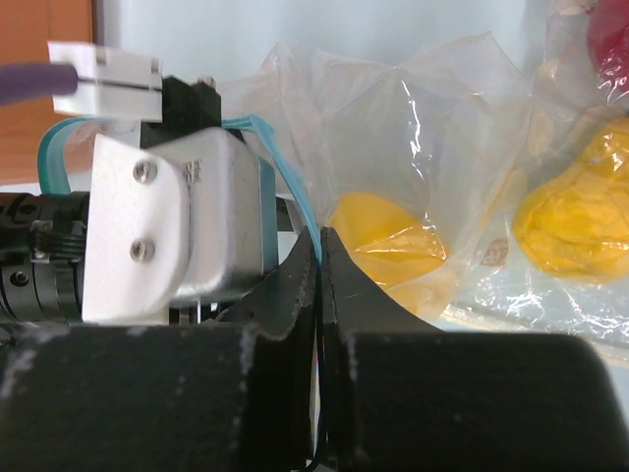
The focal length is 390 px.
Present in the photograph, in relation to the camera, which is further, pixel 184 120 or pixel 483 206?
pixel 483 206

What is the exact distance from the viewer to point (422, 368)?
0.03 meters

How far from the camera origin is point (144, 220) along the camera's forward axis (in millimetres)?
121

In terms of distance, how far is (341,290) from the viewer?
8.5 centimetres

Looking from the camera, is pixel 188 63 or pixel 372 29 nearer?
pixel 372 29

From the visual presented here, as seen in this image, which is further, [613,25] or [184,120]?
[613,25]

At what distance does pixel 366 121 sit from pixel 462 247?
0.11m

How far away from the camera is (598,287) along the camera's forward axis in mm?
229

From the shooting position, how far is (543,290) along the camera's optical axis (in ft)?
0.81

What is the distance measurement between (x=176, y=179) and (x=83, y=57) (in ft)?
0.13

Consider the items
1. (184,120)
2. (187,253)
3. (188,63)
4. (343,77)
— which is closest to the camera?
(187,253)

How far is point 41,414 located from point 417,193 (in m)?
0.27

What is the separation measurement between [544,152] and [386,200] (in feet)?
0.34

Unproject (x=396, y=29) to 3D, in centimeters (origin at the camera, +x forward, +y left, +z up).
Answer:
(30.2, -7.1, 14.0)

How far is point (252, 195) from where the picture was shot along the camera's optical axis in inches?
5.08

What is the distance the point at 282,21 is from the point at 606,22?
23.6 centimetres

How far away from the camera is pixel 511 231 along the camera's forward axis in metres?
0.25

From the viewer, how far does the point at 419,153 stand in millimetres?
279

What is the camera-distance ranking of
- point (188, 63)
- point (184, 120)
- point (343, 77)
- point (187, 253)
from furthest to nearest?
1. point (188, 63)
2. point (343, 77)
3. point (184, 120)
4. point (187, 253)

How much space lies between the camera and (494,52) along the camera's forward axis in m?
0.26

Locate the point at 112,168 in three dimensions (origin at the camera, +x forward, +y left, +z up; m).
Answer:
(0.127, 0.061, 0.014)

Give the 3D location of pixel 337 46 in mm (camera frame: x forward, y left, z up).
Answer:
(322, -27, 134)

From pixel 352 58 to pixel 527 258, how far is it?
193 millimetres
